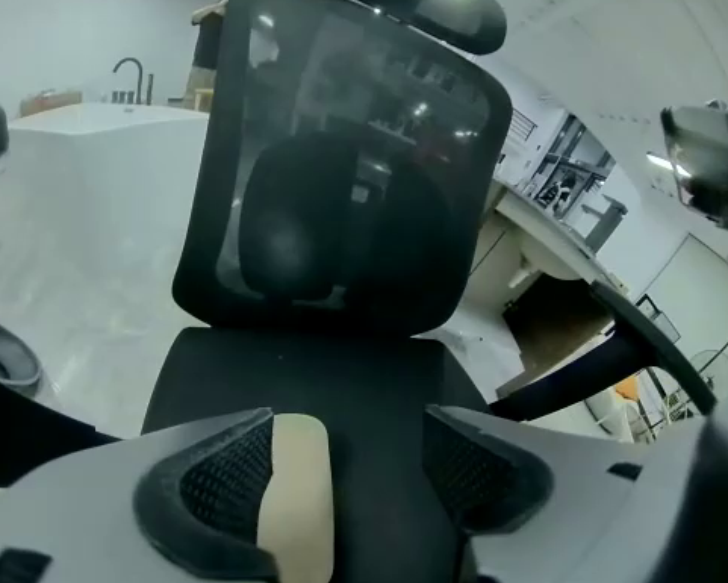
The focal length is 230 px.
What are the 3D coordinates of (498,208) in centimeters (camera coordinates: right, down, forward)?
(32.0, -19.7, 48.7)

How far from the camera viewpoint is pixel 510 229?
35.99 inches

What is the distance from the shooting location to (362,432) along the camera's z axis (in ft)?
0.80

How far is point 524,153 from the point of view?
656.0 cm

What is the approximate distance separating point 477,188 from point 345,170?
24.8cm

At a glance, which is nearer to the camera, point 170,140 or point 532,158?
point 170,140

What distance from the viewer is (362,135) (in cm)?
29.4

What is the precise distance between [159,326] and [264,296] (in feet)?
2.21

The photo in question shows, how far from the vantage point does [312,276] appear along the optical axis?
322 millimetres

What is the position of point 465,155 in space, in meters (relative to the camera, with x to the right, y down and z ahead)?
(0.182, -0.242, 0.358)

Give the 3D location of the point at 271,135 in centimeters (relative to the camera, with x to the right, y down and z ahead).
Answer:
(-11.6, -20.3, 24.9)

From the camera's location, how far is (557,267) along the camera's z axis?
644 millimetres

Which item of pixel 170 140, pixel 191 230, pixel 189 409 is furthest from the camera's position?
pixel 170 140

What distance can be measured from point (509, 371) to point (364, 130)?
3.625ft

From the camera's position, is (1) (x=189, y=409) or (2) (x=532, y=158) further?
(2) (x=532, y=158)

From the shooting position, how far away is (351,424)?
249 millimetres

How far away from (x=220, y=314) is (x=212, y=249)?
0.325 feet

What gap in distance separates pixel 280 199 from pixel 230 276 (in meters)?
0.12

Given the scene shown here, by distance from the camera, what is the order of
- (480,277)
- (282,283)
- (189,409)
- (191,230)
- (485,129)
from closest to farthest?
(189,409) < (191,230) < (282,283) < (485,129) < (480,277)

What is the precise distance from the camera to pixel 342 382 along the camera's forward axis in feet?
0.98

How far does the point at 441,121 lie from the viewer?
1.086 ft

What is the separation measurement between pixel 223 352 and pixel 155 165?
94.2 centimetres

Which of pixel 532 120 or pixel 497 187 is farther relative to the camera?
pixel 532 120
